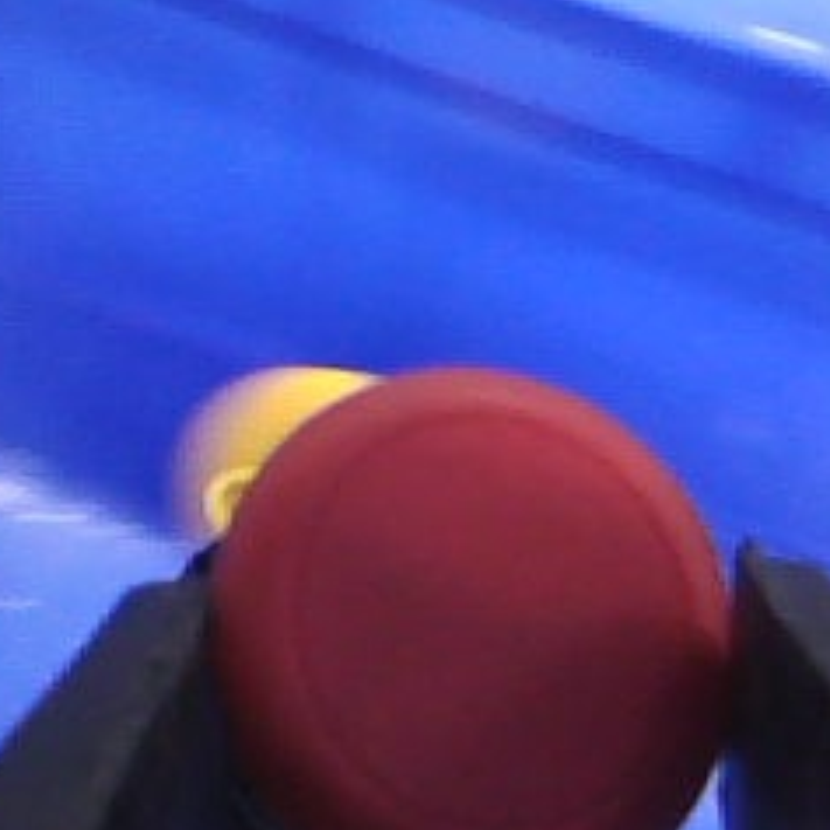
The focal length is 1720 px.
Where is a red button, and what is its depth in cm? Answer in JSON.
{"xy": [471, 590], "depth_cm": 10.5}
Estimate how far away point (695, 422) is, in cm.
31.9
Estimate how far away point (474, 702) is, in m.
0.103
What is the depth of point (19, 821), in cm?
8.3
